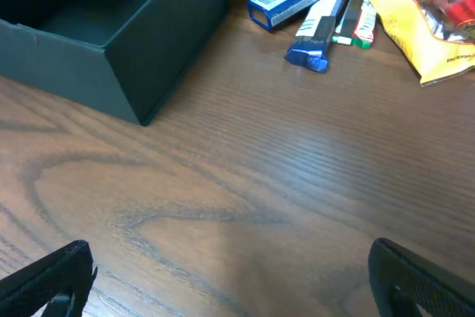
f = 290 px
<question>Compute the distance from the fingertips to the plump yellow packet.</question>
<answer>Approx. 0.248 m.</answer>
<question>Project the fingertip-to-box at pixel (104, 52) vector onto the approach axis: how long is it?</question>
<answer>Approx. 0.113 m.</answer>
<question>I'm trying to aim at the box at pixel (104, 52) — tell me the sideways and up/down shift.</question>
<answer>Left 0.076 m, then up 0.057 m.</answer>
